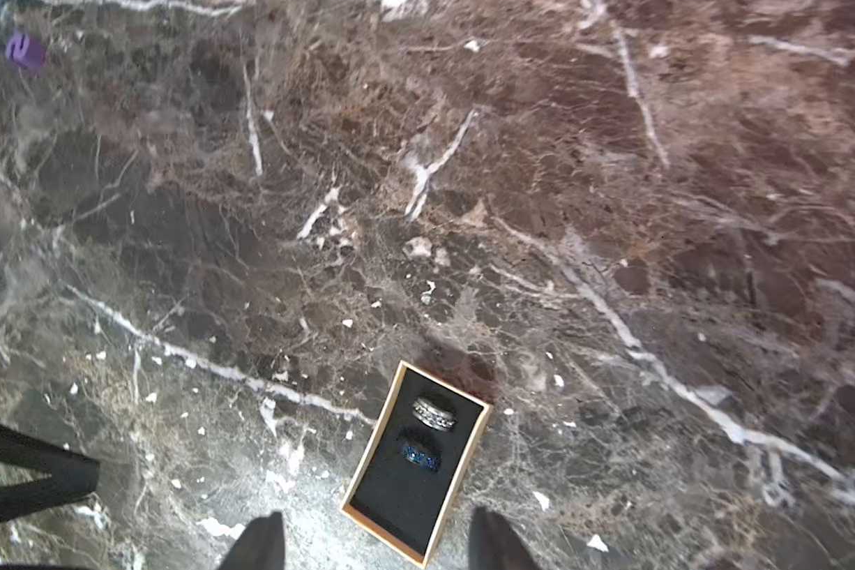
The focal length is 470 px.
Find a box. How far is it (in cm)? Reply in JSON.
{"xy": [396, 499], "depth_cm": 23.6}
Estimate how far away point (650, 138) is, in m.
0.246
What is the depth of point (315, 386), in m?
0.279
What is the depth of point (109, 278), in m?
0.346
